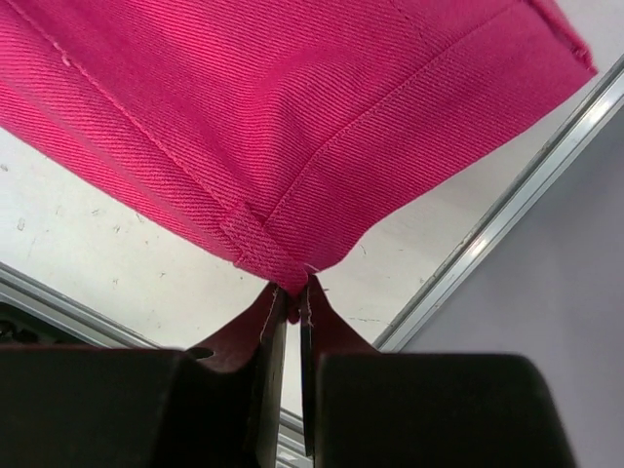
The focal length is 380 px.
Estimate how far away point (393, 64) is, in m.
0.123
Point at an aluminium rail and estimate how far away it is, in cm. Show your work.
Location: (507, 224)
Edge pixels: (498, 200), (520, 219)
Apparent span = sqrt((520 - 498)**2 + (219 - 200)**2) = 29 px
Physical span ~ 1.9 cm
Depth = focal length * physical span / apparent span = 380 * 1.9 / 29 = 24.9 cm
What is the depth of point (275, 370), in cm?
10.2
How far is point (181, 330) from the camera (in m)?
0.355
